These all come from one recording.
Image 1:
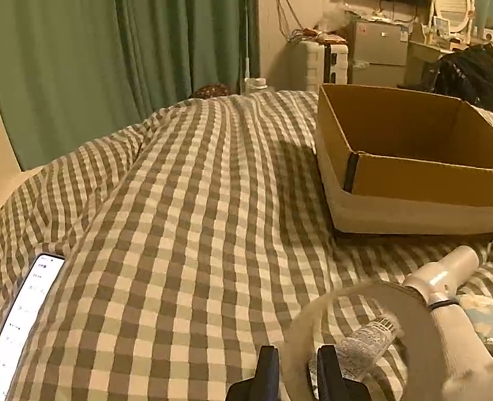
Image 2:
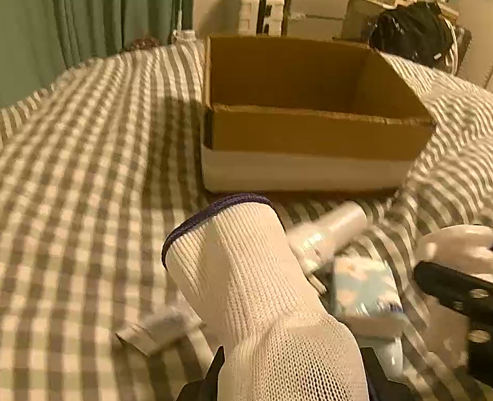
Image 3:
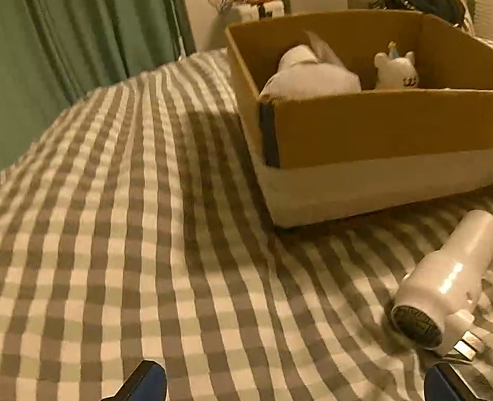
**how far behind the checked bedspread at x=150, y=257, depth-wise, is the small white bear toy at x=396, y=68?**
Roughly 4.4 inches.

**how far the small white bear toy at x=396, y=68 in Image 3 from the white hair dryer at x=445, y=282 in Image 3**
Roughly 9.1 inches.

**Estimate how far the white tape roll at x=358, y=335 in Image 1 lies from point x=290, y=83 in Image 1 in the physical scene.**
Roughly 90.8 inches.

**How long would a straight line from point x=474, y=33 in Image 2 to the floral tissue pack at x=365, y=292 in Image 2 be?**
Roughly 122.4 inches.

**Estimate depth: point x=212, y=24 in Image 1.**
Roughly 84.0 inches.

